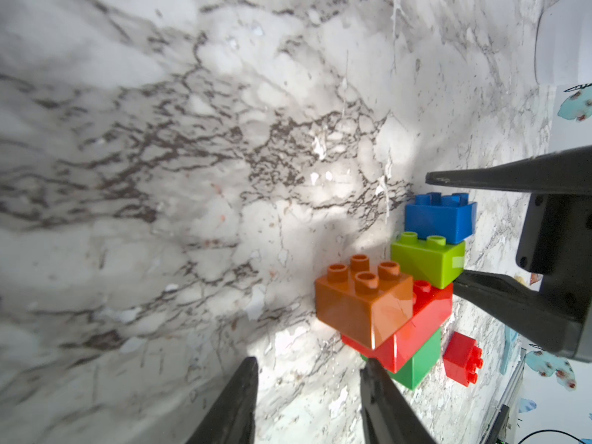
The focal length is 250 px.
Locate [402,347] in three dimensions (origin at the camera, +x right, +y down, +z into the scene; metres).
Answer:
(0.048, 0.053, 0.108)

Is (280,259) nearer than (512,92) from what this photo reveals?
Yes

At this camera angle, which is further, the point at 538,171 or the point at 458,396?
the point at 458,396

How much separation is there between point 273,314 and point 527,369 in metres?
0.933

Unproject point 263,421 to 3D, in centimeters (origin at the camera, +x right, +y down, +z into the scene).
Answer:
(-1.4, 8.1, 10.7)

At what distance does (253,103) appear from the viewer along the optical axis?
91mm

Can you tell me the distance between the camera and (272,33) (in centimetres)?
9.3

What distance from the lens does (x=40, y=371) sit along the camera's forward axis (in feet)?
0.211

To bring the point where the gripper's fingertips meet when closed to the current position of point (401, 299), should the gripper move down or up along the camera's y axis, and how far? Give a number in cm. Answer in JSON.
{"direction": "up", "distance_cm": 2.1}

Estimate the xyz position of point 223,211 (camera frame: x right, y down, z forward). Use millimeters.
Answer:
(-25, -3, 88)

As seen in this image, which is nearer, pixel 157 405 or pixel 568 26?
pixel 157 405

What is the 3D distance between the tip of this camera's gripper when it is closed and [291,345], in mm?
19

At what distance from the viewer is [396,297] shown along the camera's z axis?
0.101 m

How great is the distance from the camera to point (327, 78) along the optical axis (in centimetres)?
11.1

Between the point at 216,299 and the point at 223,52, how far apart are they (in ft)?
0.256

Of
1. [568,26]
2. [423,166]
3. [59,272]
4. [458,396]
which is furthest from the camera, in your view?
[568,26]

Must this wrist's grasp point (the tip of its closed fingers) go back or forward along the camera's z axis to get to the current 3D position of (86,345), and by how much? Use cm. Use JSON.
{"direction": "back", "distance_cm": 2.5}

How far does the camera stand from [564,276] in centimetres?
11.6

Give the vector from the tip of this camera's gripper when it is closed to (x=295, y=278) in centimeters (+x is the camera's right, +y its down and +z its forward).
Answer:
(-0.5, -2.8, 1.6)

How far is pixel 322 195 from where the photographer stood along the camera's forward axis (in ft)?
0.378

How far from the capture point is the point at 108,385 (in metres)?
0.073

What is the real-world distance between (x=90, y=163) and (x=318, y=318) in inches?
3.90

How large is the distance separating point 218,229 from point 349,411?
0.132 metres

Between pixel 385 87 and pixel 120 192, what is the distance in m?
0.132

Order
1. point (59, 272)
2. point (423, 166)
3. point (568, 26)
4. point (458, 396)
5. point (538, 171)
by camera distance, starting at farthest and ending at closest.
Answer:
point (568, 26) > point (458, 396) > point (423, 166) > point (538, 171) > point (59, 272)

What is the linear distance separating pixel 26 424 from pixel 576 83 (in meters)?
0.574

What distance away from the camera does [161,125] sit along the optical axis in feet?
0.246
